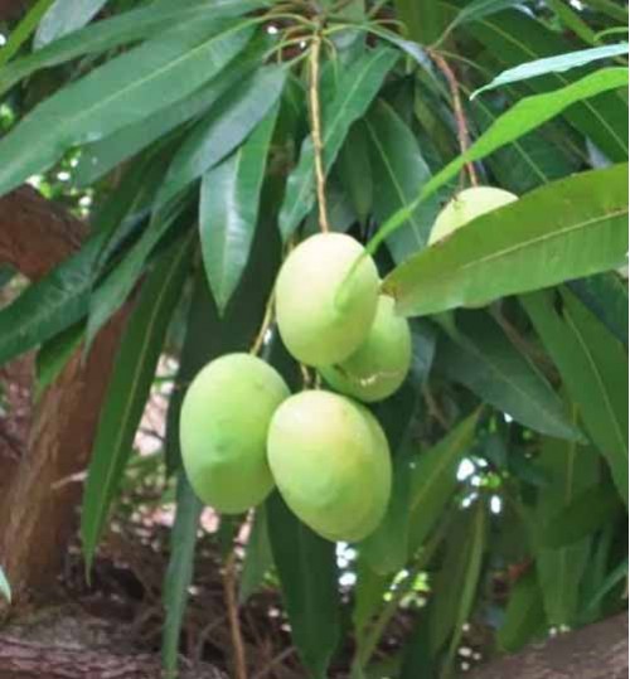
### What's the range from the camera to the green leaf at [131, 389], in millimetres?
1899 millimetres

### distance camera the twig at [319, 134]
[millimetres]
1625 millimetres

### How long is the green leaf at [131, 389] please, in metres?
0.255 metres

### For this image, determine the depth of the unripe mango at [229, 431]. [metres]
1.488 metres

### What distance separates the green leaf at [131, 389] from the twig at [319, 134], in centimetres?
34.9 centimetres

